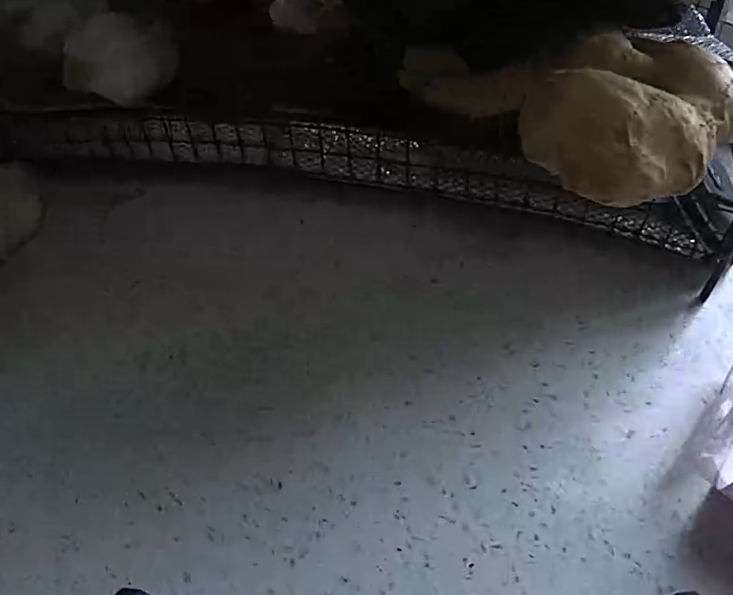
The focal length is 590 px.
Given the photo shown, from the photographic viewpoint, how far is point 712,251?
0.688 feet

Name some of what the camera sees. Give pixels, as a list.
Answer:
- black wire rack (357, 153)

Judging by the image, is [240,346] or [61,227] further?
[61,227]

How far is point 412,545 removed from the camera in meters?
0.17

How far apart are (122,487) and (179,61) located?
6.79 inches

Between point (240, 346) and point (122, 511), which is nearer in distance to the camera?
point (122, 511)

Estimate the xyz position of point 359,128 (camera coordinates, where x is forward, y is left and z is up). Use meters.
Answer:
(0.225, 0.003, 0.067)

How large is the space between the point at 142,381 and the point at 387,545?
11.2cm

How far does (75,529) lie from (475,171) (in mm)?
201

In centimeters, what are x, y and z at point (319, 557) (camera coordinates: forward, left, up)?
(16.7, 1.5, -8.0)

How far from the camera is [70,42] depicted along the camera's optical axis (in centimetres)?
21.9

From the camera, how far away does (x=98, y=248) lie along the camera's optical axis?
0.838ft

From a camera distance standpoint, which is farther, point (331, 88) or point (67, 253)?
point (67, 253)

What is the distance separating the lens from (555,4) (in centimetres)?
16.8

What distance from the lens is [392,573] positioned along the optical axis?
0.534ft

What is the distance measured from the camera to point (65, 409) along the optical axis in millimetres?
204

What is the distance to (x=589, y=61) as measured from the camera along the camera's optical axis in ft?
0.60

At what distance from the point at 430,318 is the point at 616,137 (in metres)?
0.10
